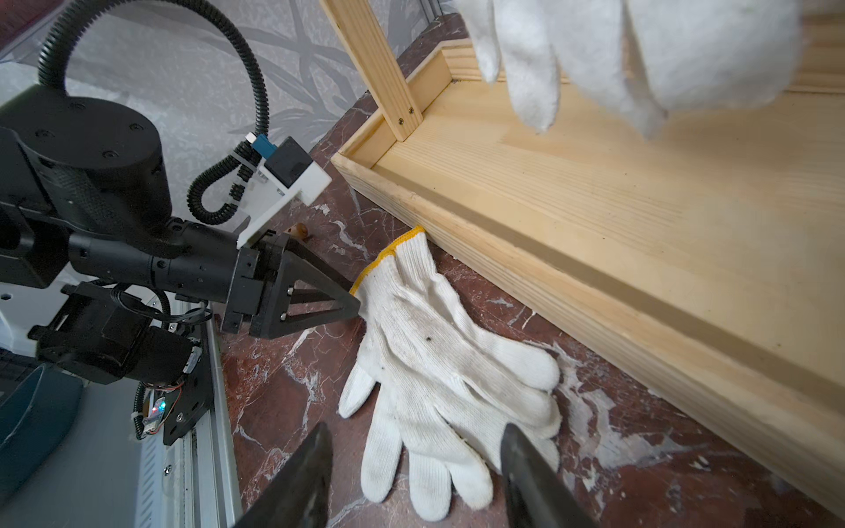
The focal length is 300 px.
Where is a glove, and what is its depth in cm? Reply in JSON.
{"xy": [464, 380], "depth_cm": 20.1}
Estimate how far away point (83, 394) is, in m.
0.55
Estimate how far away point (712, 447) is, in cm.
14.9
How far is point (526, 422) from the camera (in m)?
0.18
